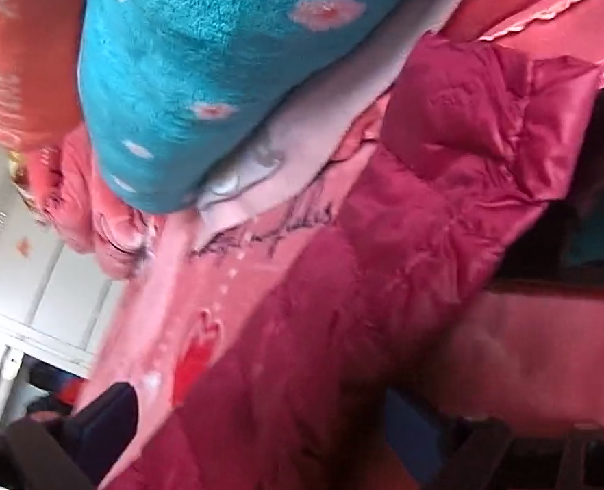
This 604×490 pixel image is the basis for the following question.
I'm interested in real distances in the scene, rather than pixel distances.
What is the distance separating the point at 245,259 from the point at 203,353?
8.1 centimetres

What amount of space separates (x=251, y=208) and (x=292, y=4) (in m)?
0.255

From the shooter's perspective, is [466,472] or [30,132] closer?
[466,472]

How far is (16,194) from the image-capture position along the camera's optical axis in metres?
2.119

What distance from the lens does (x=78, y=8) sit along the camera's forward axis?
0.290 metres

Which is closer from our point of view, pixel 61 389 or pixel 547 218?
pixel 547 218

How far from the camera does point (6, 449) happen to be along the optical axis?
0.072 m

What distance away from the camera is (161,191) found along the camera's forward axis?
42.9 cm

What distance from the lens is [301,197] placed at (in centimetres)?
36.0

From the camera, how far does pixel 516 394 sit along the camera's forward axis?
4.82 inches

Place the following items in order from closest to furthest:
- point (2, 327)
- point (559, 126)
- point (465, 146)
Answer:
point (559, 126), point (465, 146), point (2, 327)

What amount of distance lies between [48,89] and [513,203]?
1.233ft

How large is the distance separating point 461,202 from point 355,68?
0.138m

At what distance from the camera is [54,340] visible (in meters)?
2.116

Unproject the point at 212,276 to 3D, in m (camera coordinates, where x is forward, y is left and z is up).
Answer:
(0.452, 0.079, -0.028)

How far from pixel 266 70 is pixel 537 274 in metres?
0.158

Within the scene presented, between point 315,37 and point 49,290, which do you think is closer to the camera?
point 315,37

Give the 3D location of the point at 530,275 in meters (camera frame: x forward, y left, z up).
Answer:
(0.135, -0.065, -0.008)

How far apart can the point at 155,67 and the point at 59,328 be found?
2199mm

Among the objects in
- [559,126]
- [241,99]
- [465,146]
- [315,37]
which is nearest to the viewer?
[559,126]

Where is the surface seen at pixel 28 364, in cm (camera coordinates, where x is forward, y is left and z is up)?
(219.0, 132.5, -57.3)

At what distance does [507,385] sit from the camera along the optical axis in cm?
12.7

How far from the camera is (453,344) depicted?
153 millimetres
